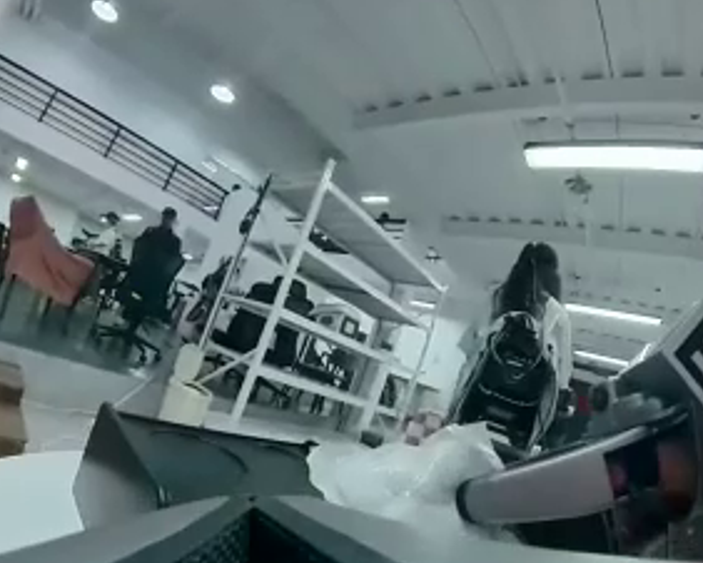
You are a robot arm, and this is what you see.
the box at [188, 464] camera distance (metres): 0.2
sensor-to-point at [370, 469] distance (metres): 0.2
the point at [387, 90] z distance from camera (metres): 2.9
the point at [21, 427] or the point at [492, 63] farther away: point at [492, 63]
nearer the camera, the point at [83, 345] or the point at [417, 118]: point at [83, 345]
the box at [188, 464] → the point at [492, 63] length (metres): 2.8
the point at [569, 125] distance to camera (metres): 2.3
